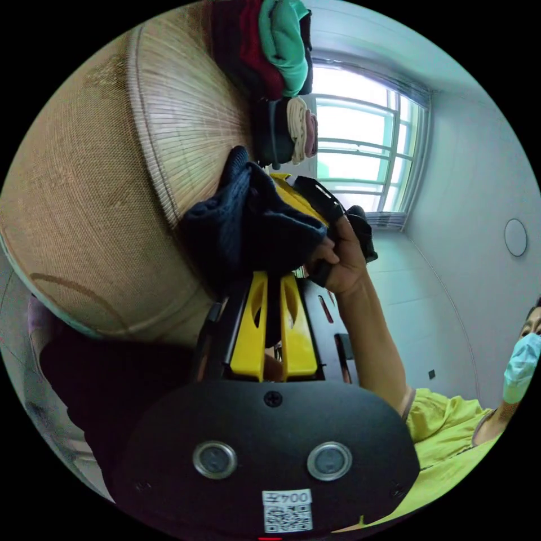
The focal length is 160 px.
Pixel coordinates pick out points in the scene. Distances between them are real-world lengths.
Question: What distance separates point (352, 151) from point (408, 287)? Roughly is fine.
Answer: 2.8 m.

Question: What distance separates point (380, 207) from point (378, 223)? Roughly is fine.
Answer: 0.4 m.

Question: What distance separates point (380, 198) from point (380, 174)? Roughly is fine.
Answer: 0.6 m.

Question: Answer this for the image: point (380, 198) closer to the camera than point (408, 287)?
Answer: No.

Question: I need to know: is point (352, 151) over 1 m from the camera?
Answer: Yes.

